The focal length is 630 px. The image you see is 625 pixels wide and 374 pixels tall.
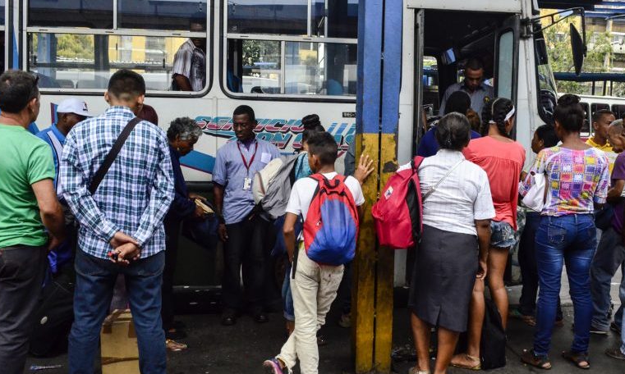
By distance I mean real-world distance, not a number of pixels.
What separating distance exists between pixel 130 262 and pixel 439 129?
2.06 m

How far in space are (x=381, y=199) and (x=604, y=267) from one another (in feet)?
8.06

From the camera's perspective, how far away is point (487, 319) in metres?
4.55

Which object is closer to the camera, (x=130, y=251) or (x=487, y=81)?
(x=130, y=251)

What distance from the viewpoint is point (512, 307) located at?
19.7 feet

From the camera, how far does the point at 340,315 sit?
588 cm

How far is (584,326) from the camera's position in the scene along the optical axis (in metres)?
4.50

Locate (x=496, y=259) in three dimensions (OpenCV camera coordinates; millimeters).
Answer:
(1383, 547, 4637)

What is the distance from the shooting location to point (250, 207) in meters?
5.55

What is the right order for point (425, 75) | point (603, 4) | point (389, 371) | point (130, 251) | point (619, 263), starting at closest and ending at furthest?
point (130, 251), point (389, 371), point (619, 263), point (425, 75), point (603, 4)

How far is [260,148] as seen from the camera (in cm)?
553

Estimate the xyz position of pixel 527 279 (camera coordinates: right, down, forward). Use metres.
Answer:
(1.98, 0.85, 5.65)

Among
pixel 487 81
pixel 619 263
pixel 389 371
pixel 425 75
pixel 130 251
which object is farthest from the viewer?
pixel 425 75

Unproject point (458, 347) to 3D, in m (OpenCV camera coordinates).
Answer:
(1.13, 1.24, 4.78)

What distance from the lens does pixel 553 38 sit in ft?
114

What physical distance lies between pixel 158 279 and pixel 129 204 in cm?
48

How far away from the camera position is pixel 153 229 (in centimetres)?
362

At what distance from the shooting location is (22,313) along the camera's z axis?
11.9 feet

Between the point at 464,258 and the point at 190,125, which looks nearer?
the point at 464,258

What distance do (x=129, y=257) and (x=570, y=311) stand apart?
4.49 meters

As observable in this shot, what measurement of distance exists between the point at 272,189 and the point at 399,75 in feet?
5.49

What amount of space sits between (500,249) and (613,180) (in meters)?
1.23

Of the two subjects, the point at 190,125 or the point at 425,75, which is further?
the point at 425,75
